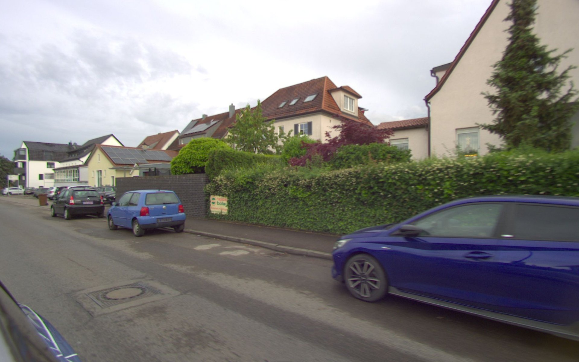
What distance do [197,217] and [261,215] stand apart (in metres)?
4.03

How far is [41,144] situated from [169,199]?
88520mm

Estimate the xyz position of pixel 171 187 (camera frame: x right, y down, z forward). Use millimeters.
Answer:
(-5505, 355, 14631)

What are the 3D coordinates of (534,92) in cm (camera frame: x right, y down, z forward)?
(606, -207, 732)

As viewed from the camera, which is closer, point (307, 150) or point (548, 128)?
point (548, 128)

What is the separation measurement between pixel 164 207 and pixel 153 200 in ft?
1.40

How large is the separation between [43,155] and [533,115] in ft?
300

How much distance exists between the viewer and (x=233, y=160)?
12.8m

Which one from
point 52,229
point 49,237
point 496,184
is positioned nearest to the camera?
point 496,184

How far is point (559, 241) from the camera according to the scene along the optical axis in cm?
279

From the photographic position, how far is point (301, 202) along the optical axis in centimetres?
939

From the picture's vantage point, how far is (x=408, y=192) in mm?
7197

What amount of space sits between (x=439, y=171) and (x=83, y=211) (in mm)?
15558

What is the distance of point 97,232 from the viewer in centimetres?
1093

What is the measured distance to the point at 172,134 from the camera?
58352 millimetres

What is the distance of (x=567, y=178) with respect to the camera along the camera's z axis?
5.31 m

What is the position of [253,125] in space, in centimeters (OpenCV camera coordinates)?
(-238, -399, 2272)

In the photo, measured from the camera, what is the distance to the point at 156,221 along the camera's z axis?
9506mm

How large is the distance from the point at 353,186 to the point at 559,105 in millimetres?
5128

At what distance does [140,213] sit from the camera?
9368mm

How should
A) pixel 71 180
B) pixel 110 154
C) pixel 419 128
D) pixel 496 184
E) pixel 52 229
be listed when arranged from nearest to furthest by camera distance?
pixel 496 184
pixel 52 229
pixel 419 128
pixel 110 154
pixel 71 180

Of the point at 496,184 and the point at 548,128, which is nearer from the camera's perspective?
the point at 496,184

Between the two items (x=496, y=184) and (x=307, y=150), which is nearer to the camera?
(x=496, y=184)
